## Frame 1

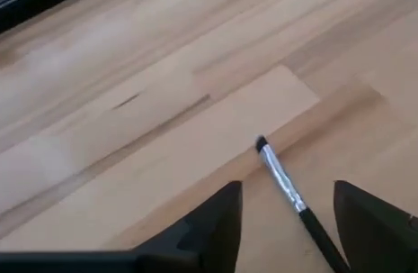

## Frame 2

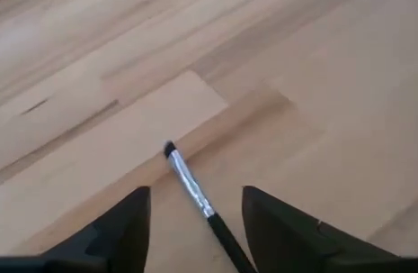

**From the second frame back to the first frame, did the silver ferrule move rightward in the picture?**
yes

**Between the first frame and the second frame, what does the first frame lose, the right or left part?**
right

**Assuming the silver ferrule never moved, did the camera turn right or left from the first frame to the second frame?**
right

